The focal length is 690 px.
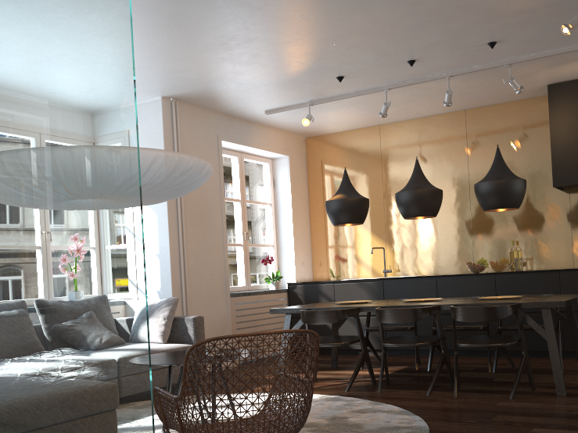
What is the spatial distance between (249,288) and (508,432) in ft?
15.5

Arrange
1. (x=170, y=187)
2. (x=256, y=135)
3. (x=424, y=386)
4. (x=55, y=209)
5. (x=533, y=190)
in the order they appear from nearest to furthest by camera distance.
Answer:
(x=55, y=209)
(x=170, y=187)
(x=424, y=386)
(x=533, y=190)
(x=256, y=135)

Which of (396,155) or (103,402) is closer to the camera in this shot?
(103,402)

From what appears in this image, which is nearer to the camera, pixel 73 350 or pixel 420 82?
pixel 73 350

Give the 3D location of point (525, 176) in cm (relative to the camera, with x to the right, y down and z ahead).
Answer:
(263, -44, 782)

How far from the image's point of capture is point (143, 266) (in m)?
2.28

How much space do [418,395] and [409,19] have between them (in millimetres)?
2797

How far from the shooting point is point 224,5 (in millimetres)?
4747

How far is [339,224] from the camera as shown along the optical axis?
6.61 m

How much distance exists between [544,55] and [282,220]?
3.79m

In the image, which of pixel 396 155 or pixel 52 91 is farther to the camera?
pixel 396 155

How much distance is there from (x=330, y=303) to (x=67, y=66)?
4.52m

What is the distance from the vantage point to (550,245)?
7641mm

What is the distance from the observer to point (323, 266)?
9.07 metres

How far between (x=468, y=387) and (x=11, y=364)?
12.7 ft

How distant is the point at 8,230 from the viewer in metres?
2.64

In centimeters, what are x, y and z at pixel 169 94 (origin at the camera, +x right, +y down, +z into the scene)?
(-116, -117, 683)

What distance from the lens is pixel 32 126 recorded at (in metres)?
2.59

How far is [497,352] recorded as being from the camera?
619 centimetres

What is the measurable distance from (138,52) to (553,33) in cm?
331

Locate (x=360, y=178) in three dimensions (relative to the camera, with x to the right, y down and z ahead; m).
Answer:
(0.90, -0.47, 8.86)

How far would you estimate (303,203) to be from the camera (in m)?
9.11

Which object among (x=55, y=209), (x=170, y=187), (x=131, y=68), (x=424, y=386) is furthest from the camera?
(x=424, y=386)
